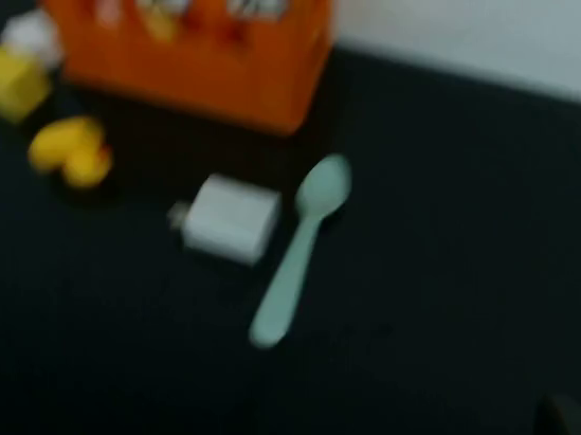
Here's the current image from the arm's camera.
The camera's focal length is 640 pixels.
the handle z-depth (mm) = 427
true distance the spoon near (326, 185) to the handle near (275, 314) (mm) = 120
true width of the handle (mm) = 20
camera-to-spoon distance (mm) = 492
